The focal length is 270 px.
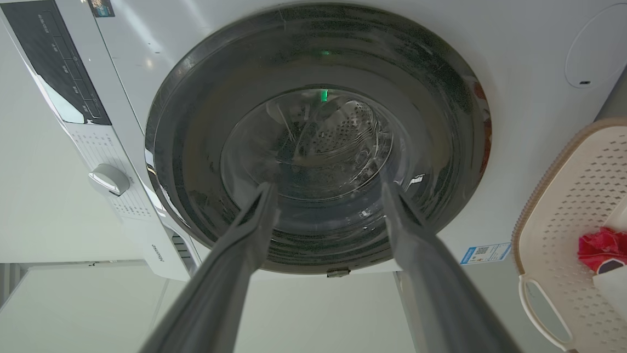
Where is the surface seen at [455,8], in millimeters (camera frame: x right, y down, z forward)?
(168, -201, 311)

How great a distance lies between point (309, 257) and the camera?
1.792ft

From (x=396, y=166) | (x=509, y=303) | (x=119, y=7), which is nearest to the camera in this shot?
(x=119, y=7)

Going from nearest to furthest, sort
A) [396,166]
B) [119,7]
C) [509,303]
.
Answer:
[119,7] → [396,166] → [509,303]

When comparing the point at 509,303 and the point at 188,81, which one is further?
the point at 509,303

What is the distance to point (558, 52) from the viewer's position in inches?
13.83

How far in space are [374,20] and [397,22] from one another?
2.7cm

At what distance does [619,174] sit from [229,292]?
0.548 m

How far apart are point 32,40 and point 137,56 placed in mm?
143

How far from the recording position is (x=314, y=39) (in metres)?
0.278

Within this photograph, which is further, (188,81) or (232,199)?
(232,199)

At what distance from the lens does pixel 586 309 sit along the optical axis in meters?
0.398

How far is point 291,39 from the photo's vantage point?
0.277m

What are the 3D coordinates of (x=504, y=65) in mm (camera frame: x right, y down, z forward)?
(262, -153, 356)

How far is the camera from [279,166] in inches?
18.71

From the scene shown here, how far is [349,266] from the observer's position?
54.3 cm

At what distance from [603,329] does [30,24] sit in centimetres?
88.9

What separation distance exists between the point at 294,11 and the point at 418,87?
6.47 inches

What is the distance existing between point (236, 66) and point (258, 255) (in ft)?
0.837

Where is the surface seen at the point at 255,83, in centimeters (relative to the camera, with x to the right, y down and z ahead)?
(-6.7, -10.6, 31.3)

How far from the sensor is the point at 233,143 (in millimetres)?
388

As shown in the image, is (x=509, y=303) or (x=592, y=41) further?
(x=509, y=303)

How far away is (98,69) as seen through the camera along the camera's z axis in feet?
1.152
